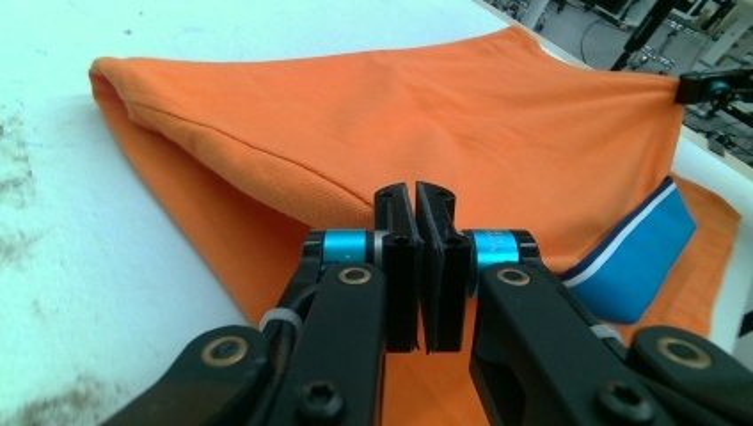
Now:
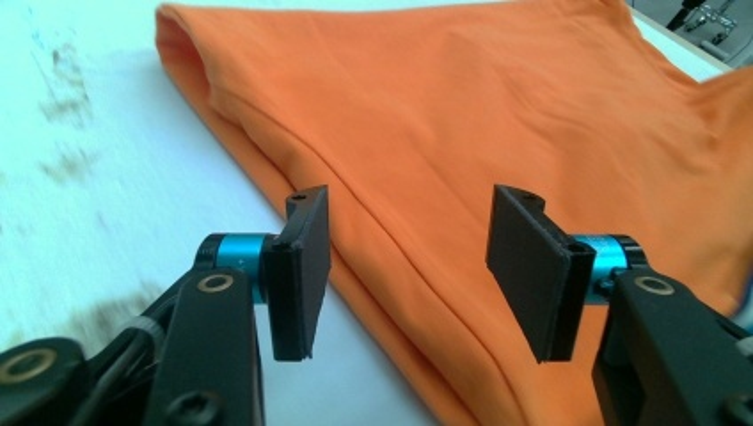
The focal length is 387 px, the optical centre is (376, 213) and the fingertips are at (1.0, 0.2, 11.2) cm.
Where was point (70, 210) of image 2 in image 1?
[3, 297]
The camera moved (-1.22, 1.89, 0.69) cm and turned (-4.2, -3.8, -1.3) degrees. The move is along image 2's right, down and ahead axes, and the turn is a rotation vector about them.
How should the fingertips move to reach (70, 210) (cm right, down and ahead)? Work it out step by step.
Same point in image 1: (3, 297)
Lens distortion: small
Without the rotation = (3, 297) rotated by (4.2, 3.8, 1.3) degrees = (52, 256)
Parallax in y = 256 - 210 = 46 px
Pixels from centre = 256 - 213 = 43 px
Depth = (focal length · move down - pixels from centre · move ahead) / parallax = (387 · 1.89 - 43 · 0.69) / 46 = (731.43 - 29.67) / 46 = 701.76 / 46 = 15.3 cm
Right of the camera ≈ -12.3 cm
Down from the camera ≈ -0.1 cm
Offset = (right, down, depth) - fingertips = (-12.3, -0.1, 15.3) - (1.0, 0.2, 11.2) = (-13.3, -0.3, 4.1) cm
Would the fingertips close on that exact spot? no
